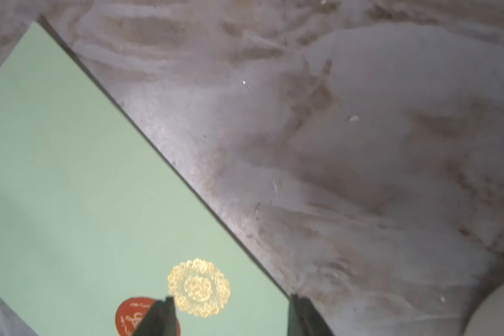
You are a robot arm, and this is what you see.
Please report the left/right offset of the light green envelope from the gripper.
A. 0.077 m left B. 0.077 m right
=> A
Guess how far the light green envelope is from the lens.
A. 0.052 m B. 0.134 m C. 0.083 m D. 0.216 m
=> B
